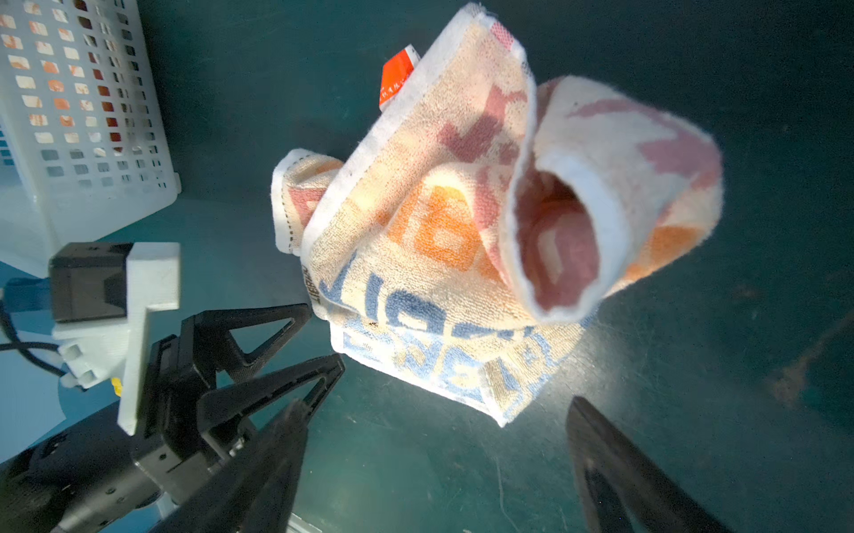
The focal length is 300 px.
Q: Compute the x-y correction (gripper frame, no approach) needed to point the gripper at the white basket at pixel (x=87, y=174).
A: 0.250 m left and 0.035 m up
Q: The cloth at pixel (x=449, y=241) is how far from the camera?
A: Approx. 0.148 m
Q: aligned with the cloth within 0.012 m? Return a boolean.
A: False
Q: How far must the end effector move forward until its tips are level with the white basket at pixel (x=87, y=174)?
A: Approx. 0.163 m
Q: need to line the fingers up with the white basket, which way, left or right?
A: Left
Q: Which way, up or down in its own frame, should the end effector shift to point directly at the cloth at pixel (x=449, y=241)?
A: Up
